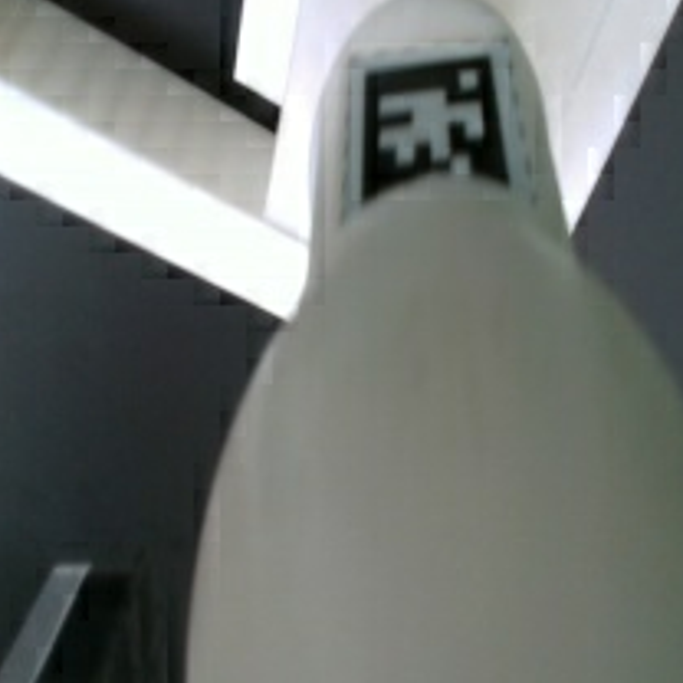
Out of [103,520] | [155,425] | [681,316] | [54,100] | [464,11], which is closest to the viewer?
[464,11]

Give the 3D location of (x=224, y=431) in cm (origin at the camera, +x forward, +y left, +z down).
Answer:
(24.5, 5.5, 2.4)

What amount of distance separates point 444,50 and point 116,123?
104 mm

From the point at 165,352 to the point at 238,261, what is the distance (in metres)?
0.080

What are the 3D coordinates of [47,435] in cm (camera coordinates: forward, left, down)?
(25.1, 13.9, 2.5)

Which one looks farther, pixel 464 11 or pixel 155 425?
pixel 155 425

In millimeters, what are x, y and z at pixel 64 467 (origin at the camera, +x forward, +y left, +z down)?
(260, 136, 35)

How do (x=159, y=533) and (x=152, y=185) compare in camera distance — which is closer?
(x=152, y=185)

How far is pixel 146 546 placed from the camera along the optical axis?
0.284m

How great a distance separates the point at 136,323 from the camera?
0.722ft

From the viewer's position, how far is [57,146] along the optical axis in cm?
15.2

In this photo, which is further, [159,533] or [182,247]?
[159,533]

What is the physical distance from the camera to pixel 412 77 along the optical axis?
9.3 cm

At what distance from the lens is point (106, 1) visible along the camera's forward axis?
167mm

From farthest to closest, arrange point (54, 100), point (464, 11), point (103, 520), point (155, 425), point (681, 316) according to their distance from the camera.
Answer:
point (103, 520) → point (155, 425) → point (681, 316) → point (54, 100) → point (464, 11)

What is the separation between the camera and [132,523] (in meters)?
0.276

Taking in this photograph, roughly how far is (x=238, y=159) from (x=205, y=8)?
30 millimetres

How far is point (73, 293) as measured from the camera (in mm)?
216

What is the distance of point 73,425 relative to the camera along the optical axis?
247 mm

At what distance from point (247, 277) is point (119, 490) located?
0.141 m

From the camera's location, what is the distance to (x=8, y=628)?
12.79 inches

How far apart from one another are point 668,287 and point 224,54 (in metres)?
0.175

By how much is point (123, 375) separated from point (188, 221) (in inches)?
3.75
